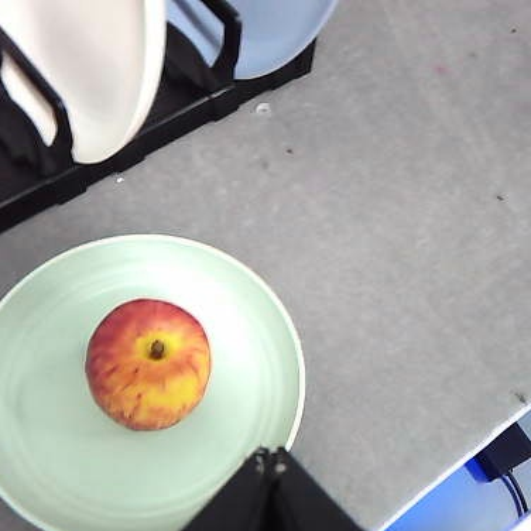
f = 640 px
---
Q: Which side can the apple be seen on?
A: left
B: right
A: A
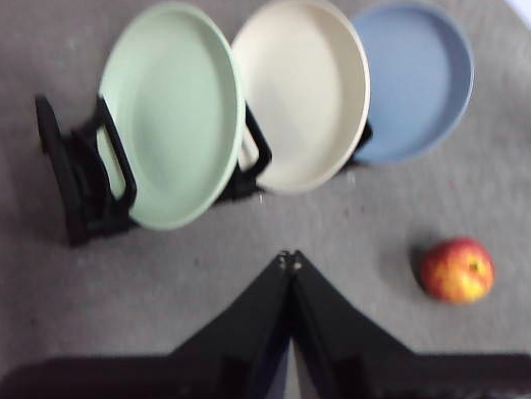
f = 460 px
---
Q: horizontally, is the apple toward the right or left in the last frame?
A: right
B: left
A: A
